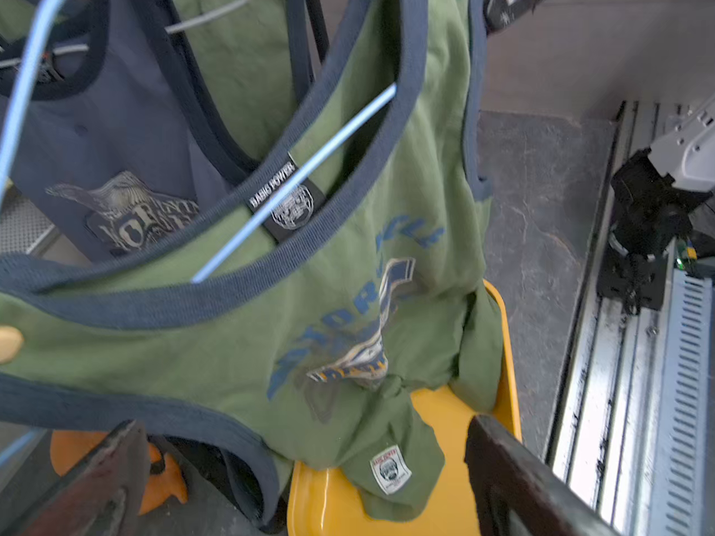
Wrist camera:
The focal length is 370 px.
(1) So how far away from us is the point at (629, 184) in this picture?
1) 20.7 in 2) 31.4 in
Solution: 1
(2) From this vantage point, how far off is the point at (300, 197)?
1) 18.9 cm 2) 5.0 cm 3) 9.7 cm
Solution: 1
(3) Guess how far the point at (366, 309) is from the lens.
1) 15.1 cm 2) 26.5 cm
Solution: 2
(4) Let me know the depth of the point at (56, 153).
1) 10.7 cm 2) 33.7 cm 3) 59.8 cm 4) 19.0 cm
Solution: 2
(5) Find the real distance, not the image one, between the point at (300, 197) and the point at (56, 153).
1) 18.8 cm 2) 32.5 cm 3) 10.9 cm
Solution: 2
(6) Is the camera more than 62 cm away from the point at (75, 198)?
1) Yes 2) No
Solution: 2
